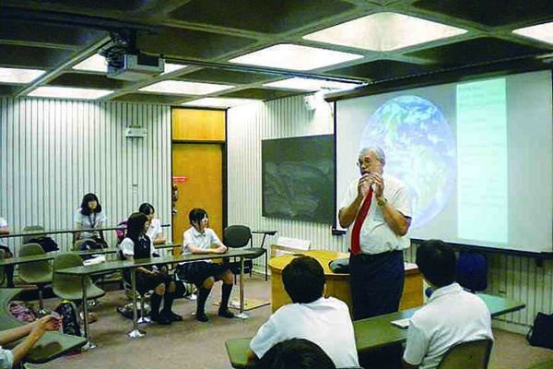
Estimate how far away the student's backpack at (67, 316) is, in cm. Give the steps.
Edges: (63, 300), (70, 335)
Actual size ≈ 29.3 cm
Apparent size = √((70 - 63)² + (335 - 300)²) = 36 px
Focal length ≈ 570 px
Depth = focal length · actual size / apparent size = 570 · 29.3 / 36 = 463.9 cm
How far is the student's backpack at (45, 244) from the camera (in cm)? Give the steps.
Edges: (35, 237), (57, 250)
Actual size ≈ 32.2 cm
Apparent size = √((57 - 35)² + (250 - 237)²) = 26 px
Depth = focal length · actual size / apparent size = 570 · 32.2 / 26 = 705.9 cm
